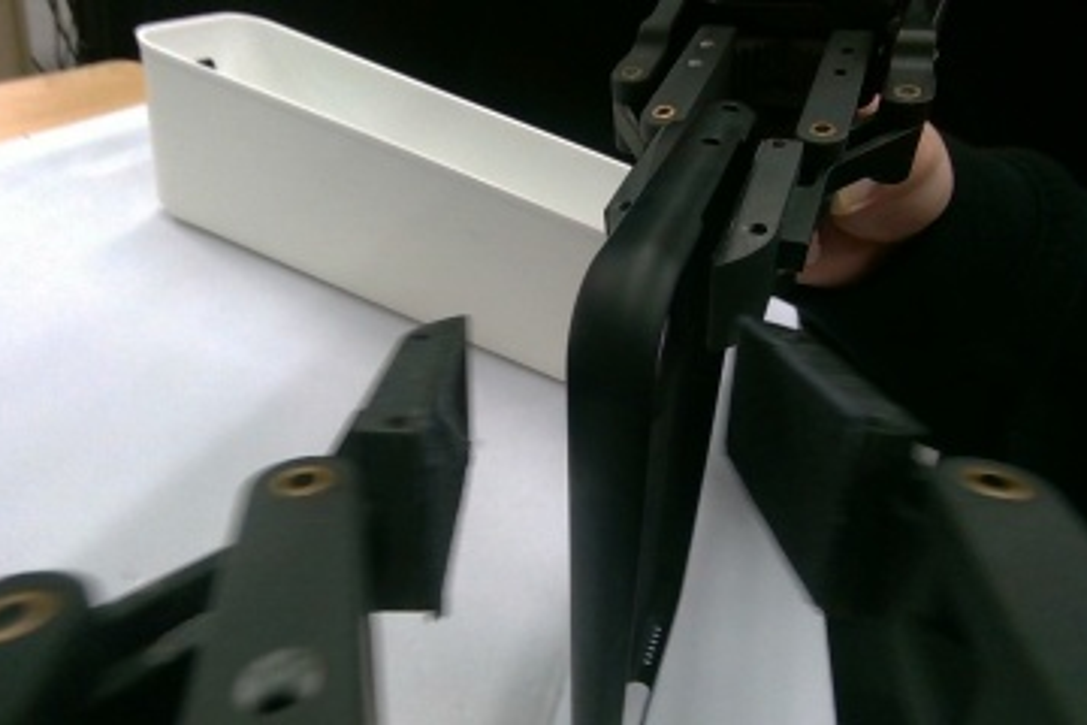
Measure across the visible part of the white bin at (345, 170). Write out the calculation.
True span ≈ 12.5 cm
Opposite edges: (320, 278), (402, 76)
Span in the image = √((402 − 320)² + (278 − 76)²) = 218 px
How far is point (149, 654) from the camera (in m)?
0.063
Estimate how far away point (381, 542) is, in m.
0.081
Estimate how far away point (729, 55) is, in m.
0.176
